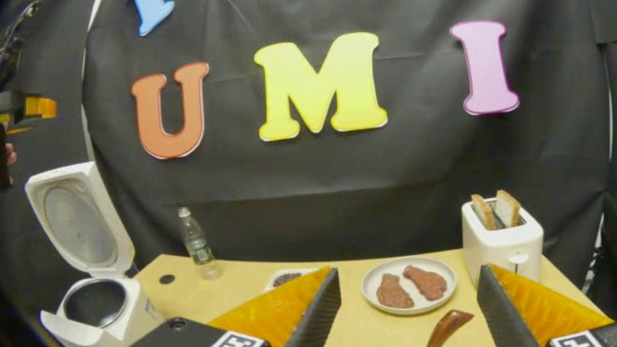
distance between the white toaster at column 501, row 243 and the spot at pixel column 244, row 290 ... 59.7 centimeters
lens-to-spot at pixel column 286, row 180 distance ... 83.2 centimeters
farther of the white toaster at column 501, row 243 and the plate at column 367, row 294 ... The plate
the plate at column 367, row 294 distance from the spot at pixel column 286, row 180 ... 41.2 centimeters
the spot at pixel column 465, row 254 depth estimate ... 57.5 centimeters
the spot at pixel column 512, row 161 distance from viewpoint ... 69.6 centimeters
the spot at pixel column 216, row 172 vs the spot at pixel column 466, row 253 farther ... The spot at pixel column 216, row 172
